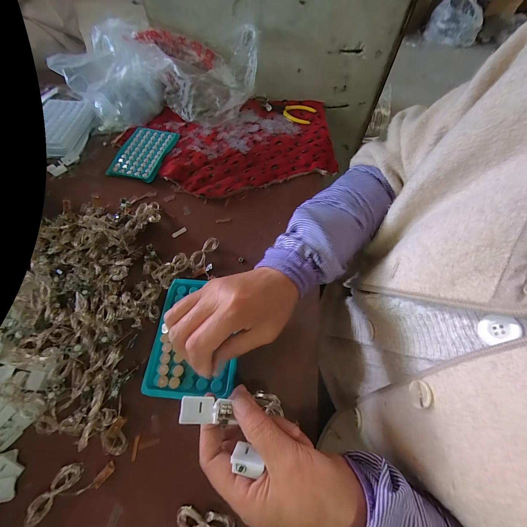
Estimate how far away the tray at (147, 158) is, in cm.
47.1
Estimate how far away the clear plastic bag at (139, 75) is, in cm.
47.9
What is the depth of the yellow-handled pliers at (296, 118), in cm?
51.7
